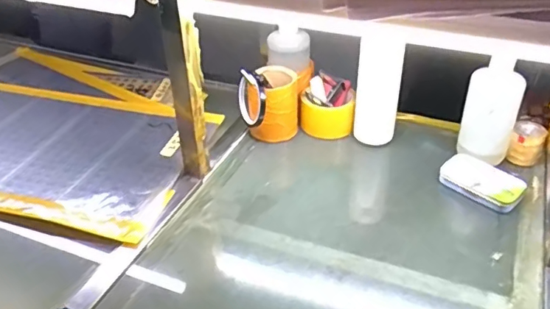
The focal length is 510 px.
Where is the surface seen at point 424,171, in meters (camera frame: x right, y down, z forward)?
(0.231, 0.026, 0.789)

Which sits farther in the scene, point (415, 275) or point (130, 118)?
point (130, 118)

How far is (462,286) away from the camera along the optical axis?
0.610m

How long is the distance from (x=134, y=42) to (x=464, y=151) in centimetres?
114.1

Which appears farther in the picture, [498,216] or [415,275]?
[498,216]

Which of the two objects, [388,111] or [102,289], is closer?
[102,289]

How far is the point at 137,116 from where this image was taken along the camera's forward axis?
890 mm

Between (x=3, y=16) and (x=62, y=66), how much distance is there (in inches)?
16.82

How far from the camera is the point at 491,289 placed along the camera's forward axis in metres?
0.603

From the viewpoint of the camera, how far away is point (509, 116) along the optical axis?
2.396ft

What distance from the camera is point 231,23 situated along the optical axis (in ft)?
3.018

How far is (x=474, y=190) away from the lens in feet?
2.334

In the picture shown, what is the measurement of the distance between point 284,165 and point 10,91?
528mm

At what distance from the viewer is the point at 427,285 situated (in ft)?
2.000

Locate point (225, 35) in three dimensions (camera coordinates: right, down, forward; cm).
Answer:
(-9.0, -21.9, 93.8)

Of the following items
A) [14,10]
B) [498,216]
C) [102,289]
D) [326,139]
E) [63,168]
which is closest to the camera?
[102,289]

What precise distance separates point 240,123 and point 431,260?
0.402 metres

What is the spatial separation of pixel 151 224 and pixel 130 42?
1.043 m

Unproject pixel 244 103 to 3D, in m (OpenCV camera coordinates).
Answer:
(-0.051, -0.086, 0.859)

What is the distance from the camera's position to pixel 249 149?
84.2cm

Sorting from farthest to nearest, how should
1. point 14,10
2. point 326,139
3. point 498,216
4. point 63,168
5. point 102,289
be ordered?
point 14,10, point 326,139, point 63,168, point 498,216, point 102,289

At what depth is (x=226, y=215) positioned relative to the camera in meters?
0.712

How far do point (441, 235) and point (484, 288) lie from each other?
9.4 centimetres
